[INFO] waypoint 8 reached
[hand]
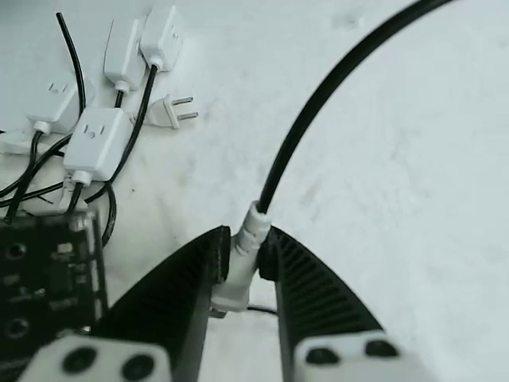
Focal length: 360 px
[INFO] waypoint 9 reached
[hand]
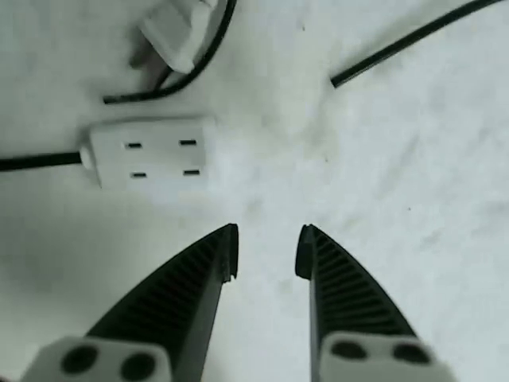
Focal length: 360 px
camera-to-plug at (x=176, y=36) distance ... 134 mm.
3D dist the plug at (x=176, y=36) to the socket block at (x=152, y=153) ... 45 mm.
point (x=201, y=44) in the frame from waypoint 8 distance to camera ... 287 mm.
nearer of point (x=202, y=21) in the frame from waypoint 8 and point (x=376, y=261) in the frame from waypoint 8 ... Point (x=376, y=261) in the frame from waypoint 8.
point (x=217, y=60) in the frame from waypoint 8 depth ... 279 mm.
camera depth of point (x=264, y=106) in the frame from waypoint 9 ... 156 mm.
